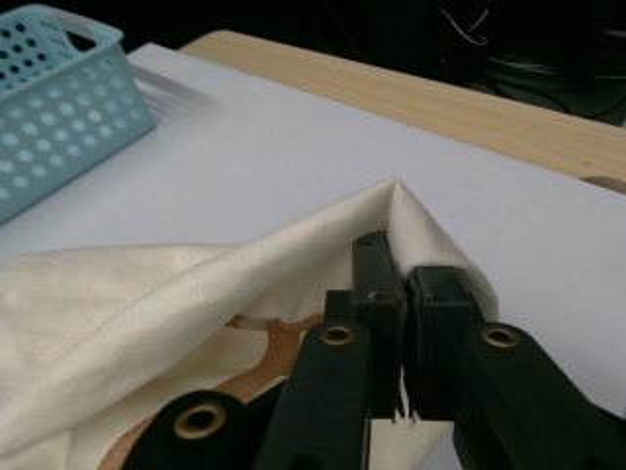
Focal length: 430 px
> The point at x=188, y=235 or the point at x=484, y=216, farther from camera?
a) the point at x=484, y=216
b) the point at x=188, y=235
b
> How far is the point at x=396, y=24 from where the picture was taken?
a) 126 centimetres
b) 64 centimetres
a
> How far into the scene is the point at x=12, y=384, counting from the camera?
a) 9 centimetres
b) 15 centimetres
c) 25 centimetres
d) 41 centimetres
c
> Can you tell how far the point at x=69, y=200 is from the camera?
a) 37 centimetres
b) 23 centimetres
a
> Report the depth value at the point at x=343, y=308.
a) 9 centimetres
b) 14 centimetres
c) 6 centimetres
a
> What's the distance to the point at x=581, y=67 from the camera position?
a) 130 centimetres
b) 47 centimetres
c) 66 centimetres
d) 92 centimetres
a
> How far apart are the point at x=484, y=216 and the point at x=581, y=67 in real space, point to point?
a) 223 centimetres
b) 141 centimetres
b
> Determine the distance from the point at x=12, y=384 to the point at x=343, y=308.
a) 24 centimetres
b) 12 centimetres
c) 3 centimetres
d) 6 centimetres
a
